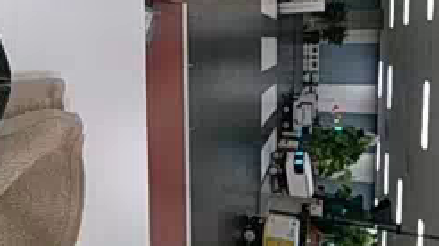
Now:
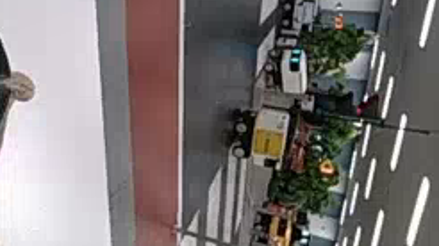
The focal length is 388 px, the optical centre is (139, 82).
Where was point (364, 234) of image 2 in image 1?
out of view
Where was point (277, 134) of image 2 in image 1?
[288, 243]
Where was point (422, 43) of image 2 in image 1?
[424, 145]
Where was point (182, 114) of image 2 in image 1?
[190, 221]
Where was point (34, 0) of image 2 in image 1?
[104, 117]
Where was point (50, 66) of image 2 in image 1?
[112, 172]
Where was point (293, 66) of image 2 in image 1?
[298, 169]
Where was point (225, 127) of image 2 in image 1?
[233, 235]
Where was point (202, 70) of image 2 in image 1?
[207, 174]
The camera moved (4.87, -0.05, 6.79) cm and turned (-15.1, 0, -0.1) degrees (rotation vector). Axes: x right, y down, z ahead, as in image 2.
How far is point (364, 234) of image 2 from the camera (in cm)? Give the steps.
Match in image 1: out of view, so can't triangulate
Estimated depth ≈ 966.4 cm
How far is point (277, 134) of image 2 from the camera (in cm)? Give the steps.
Match in image 1: (288, 243)
Lens distortion: small
Corrected for the turn = (288, 243) rotated by (15.1, 0, 0.1) degrees = (278, 133)
Disparity in x = 278 - 277 = 1 px, too small to triangulate
Estimated depth ≈ 509.8 cm
